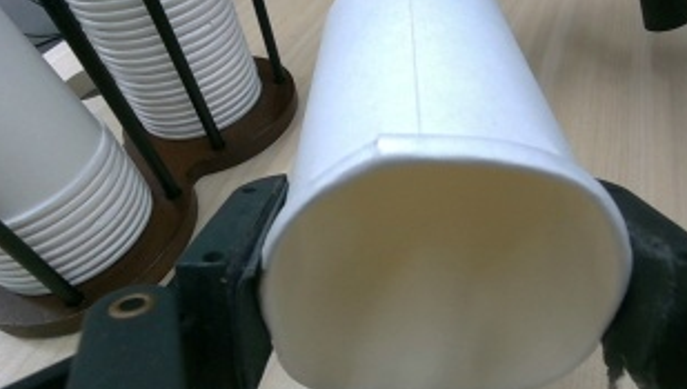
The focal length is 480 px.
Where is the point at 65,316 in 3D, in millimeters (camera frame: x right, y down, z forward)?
(-115, 51, 213)

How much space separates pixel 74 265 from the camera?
0.21 metres

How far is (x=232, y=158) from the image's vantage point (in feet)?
0.89

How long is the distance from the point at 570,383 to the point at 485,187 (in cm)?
14.2

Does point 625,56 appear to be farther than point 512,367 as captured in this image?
Yes

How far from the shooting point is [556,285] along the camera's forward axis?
69mm

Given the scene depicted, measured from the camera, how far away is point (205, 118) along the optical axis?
0.26 meters

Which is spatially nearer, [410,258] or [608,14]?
[410,258]

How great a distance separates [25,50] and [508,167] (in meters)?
0.19

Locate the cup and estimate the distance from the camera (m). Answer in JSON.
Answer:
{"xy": [439, 183], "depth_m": 0.058}

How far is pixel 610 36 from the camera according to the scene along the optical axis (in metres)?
0.30

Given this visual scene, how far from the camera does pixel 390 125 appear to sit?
0.06m

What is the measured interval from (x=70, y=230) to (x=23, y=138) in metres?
0.04

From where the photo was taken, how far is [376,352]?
80 millimetres

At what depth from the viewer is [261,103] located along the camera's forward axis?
0.958ft

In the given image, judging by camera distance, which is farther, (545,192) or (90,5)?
(90,5)

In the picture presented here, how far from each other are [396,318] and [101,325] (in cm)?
4.0

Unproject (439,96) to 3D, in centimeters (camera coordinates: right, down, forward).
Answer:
(1.3, -1.3, 6.5)
